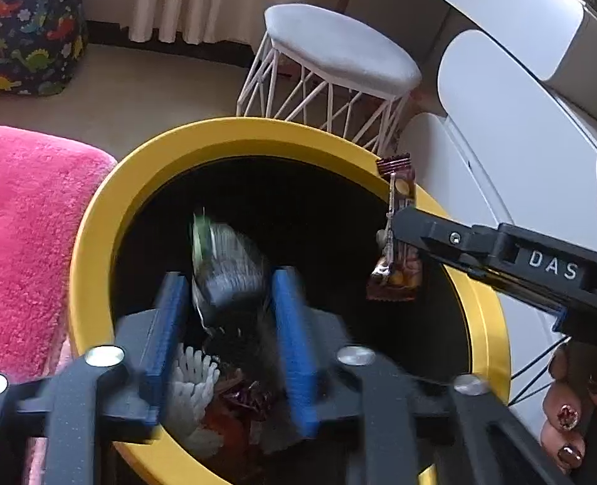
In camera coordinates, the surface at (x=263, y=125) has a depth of 26.8 cm.
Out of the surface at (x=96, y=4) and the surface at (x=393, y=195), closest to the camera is the surface at (x=393, y=195).
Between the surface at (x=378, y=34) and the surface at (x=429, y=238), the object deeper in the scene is the surface at (x=378, y=34).
